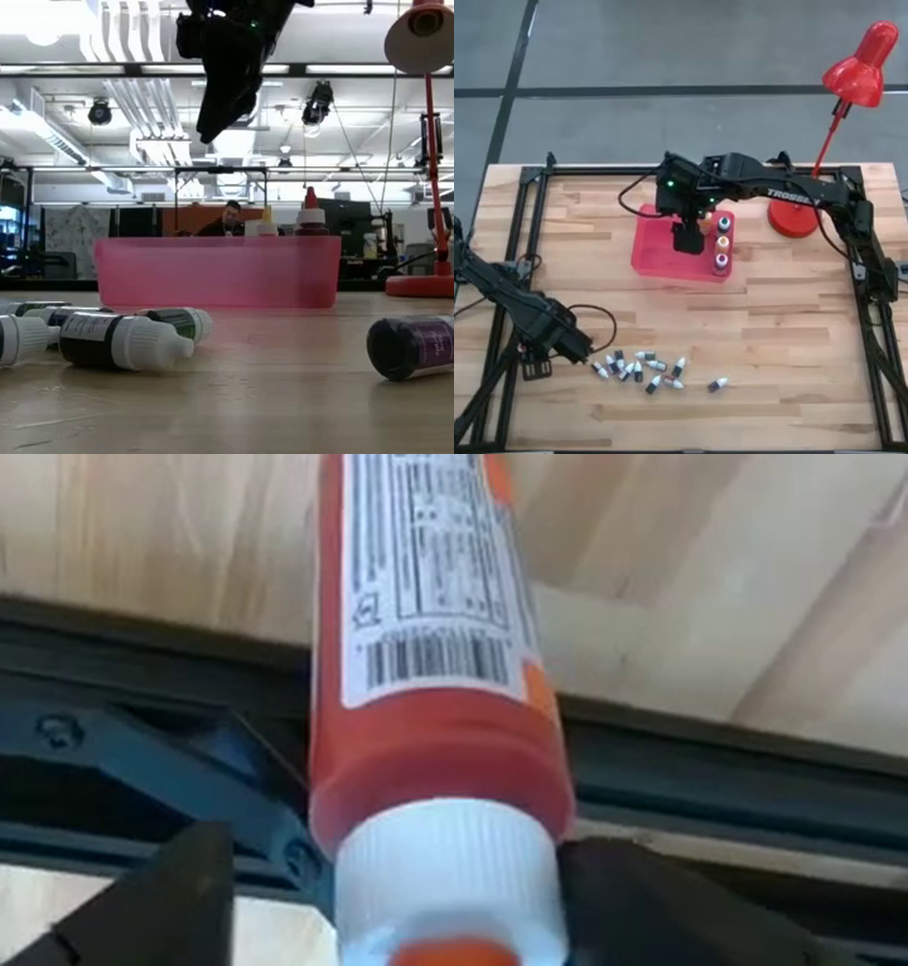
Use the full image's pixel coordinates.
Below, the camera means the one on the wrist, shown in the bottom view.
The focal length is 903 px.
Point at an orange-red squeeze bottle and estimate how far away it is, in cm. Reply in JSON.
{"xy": [425, 728], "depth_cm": 10.3}
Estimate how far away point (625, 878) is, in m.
0.09
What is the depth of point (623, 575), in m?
0.18
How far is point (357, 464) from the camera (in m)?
0.15
